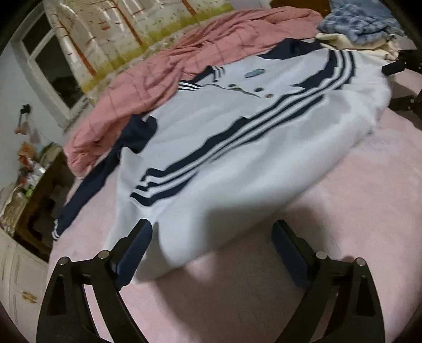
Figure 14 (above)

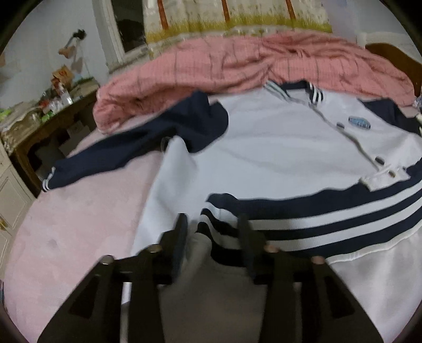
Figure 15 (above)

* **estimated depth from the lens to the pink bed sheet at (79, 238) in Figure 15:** 15.1 centimeters
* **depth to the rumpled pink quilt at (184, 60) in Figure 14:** 58.9 centimeters
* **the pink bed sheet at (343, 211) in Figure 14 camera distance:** 8.8 centimeters
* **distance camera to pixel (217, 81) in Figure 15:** 43.4 centimeters
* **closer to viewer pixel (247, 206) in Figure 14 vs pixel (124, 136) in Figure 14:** Pixel (247, 206) in Figure 14
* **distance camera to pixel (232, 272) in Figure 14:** 10.3 centimeters
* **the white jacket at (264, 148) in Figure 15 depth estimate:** 20.6 centimeters
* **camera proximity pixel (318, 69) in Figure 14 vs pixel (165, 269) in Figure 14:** Pixel (165, 269) in Figure 14
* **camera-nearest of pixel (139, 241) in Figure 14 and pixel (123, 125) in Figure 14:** Pixel (139, 241) in Figure 14
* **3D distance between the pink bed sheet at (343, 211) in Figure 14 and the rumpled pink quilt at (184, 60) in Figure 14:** 76.9 centimeters
